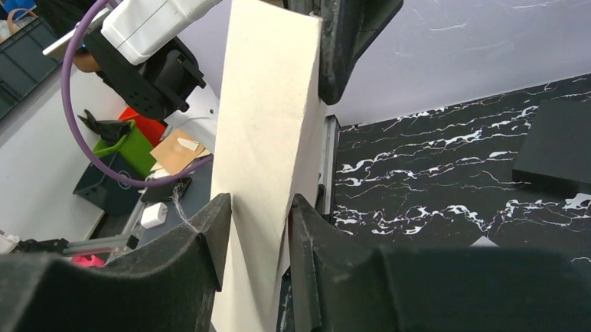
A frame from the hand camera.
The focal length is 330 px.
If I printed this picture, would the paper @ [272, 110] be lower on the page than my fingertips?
No.

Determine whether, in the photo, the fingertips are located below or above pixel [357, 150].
Below.

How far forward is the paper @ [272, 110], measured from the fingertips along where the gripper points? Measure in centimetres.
About 0.5cm.

